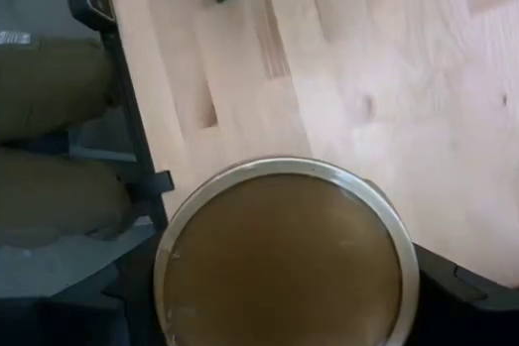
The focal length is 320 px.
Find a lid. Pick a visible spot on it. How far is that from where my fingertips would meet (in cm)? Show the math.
Where the fingertips would meet: pixel (277, 235), depth ≈ 10.9 cm
Lid: pixel (164, 296), depth ≈ 7.6 cm
Forward = object depth − fingertip depth = 7.6 − 10.9 = -3.3 cm
Right of the fingertips ≈ -3.0 cm
Down from the fingertips ≈ 0.9 cm
Distance = √(forward² + right² + down²) = √((-3.3)² + (-3.0)² + 0.9²) = 4.5 cm
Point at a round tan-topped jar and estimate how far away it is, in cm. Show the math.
Pixel: (284, 263)
Edge pixels: (156, 257), (416, 257)
Apparent size = 416 − 156 = 260 px
True size ≈ 6.1 cm
Distance = focal length × true size ÷ apparent size = 320 × 6.1 ÷ 260 = 7.5 cm
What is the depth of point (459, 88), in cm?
33.1
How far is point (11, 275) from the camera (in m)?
1.226
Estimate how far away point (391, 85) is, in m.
0.342
